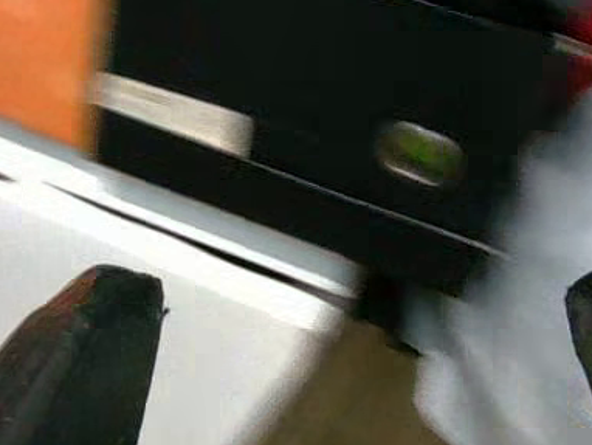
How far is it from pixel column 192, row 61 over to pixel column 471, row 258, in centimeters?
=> 14.8 centimeters
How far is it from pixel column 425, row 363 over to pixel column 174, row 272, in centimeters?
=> 13.0 centimeters
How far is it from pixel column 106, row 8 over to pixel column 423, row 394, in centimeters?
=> 22.5 centimeters
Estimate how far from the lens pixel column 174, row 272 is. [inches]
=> 12.2 inches
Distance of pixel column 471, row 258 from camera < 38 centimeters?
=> Yes
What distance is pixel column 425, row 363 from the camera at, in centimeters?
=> 29.7 centimeters
